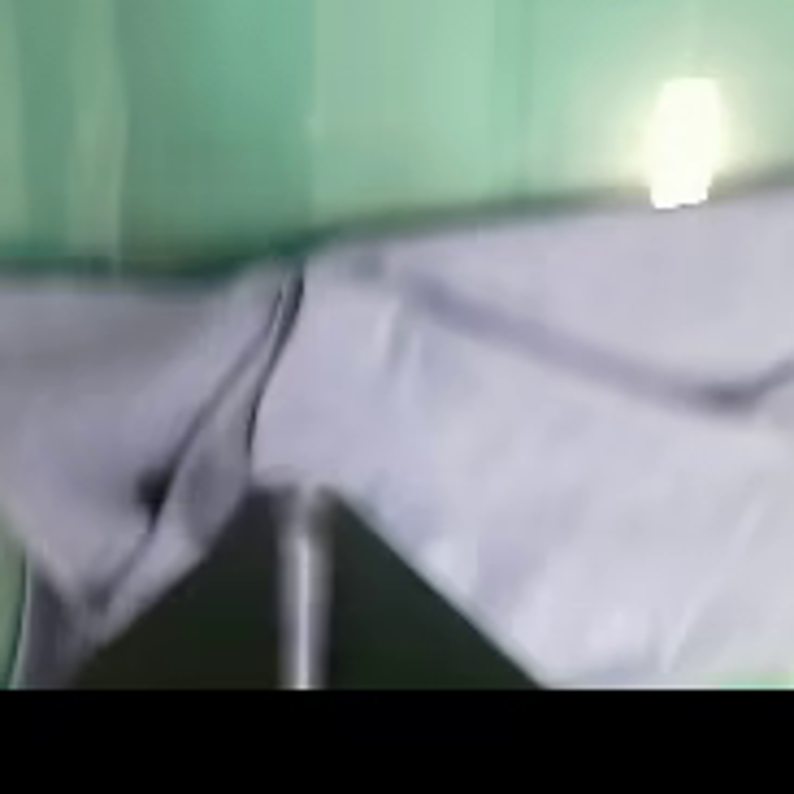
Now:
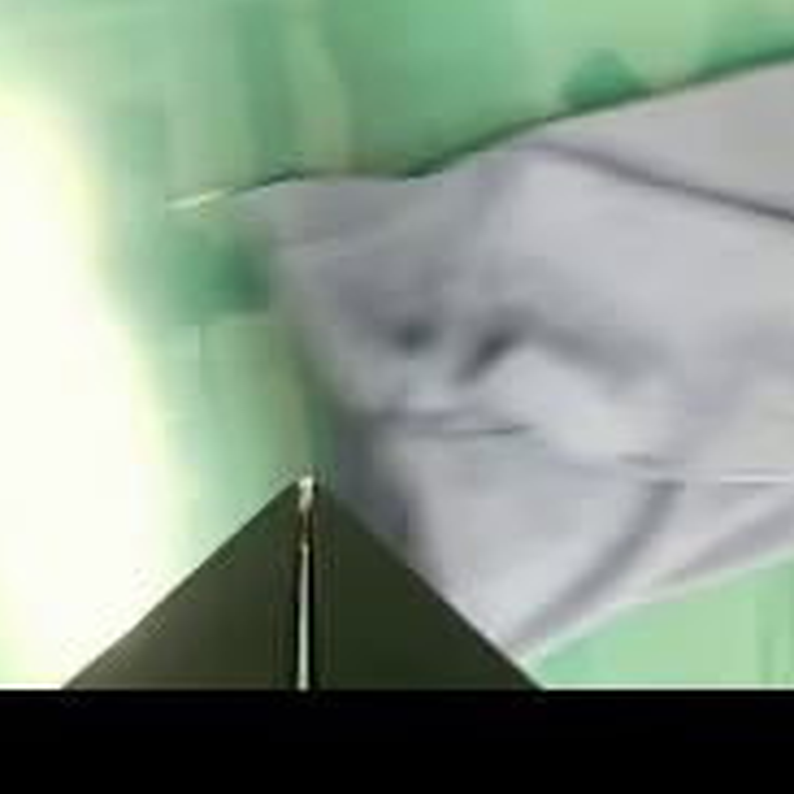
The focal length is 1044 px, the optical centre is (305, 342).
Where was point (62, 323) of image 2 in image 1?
out of view
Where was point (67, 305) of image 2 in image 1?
out of view
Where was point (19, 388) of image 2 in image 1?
out of view
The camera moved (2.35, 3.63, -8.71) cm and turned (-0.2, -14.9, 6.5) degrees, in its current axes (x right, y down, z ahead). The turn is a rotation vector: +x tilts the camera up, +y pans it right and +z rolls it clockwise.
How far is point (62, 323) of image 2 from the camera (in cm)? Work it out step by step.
Same point in image 1: out of view, so can't triangulate
Depth ≈ 36.5 cm
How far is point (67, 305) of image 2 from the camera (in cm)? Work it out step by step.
Same point in image 1: out of view, so can't triangulate
Depth ≈ 36.4 cm
